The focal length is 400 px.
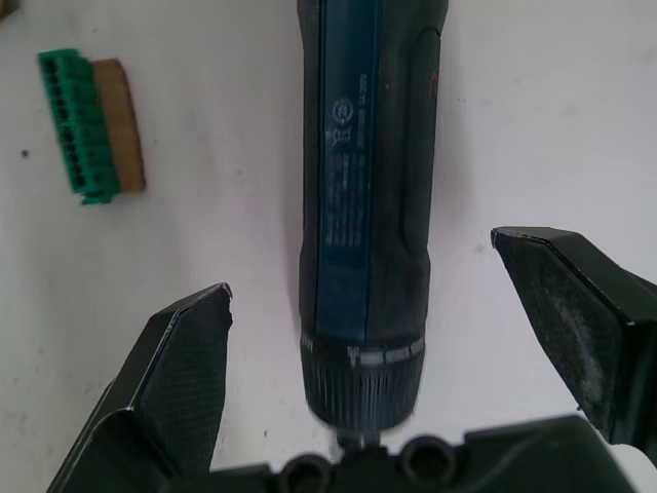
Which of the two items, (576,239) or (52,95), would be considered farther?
(52,95)

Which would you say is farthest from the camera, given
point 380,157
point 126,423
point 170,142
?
point 170,142

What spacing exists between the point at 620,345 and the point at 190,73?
140 mm

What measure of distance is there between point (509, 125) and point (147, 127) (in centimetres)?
12.3

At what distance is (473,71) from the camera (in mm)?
125

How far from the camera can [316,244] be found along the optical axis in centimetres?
11.1

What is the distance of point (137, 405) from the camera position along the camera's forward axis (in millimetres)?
63

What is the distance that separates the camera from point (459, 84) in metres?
0.126

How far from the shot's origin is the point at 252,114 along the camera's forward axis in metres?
0.133

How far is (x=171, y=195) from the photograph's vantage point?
5.64 inches

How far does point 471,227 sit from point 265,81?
83mm

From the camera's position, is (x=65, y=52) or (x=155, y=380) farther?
(x=65, y=52)

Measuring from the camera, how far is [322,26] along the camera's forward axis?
3.99 inches

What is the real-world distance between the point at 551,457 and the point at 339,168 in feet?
0.249

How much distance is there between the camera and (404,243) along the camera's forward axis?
105mm

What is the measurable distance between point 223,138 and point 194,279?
0.175 ft

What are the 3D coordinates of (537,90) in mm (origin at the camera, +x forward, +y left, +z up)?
(125, -66, 50)

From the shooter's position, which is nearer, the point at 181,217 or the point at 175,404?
the point at 175,404

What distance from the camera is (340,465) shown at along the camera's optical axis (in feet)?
0.211

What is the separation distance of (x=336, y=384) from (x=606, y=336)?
0.237 ft

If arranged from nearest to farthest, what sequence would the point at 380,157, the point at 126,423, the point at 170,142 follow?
the point at 126,423 < the point at 380,157 < the point at 170,142

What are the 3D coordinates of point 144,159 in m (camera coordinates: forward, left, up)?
(0.142, 0.067, 0.032)

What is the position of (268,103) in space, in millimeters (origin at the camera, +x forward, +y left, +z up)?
(131, 21, 48)
